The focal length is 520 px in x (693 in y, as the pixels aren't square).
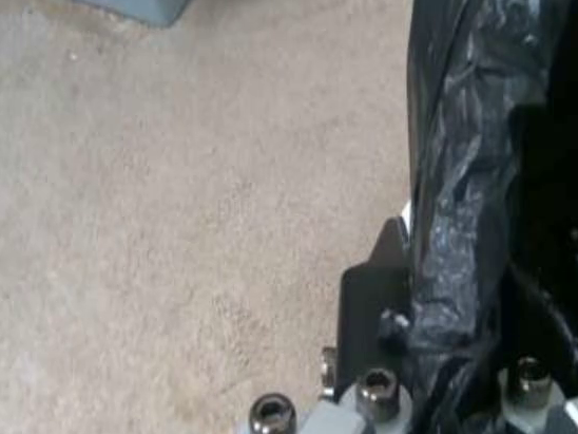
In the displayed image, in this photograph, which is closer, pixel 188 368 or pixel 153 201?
pixel 188 368

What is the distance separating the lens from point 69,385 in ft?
1.458

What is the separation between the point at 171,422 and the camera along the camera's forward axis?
0.407 m

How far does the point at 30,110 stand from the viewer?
592mm

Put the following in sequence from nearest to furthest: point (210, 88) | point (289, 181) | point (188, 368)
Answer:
1. point (188, 368)
2. point (289, 181)
3. point (210, 88)

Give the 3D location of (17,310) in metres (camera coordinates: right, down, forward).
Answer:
(-0.241, 0.064, 0.487)

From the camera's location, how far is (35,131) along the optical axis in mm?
577

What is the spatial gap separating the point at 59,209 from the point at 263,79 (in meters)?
0.219

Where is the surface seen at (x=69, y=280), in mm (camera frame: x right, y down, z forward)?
(-196, 44, 488)

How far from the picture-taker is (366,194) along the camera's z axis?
455 mm

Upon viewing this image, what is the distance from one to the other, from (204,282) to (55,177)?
193 mm

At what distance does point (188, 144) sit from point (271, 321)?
174mm

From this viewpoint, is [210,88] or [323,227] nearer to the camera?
[323,227]

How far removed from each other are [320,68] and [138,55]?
8.04 inches

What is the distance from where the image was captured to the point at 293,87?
1.719 feet

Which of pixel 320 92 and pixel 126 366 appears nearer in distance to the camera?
pixel 126 366

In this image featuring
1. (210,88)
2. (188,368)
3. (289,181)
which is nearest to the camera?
(188,368)

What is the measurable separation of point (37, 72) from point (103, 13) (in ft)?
0.289

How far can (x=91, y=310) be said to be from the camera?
0.469m

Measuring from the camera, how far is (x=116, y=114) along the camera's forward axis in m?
0.561

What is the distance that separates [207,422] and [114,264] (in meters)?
0.154

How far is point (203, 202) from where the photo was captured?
492mm

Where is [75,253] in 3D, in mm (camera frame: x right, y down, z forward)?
(-194, 27, 499)
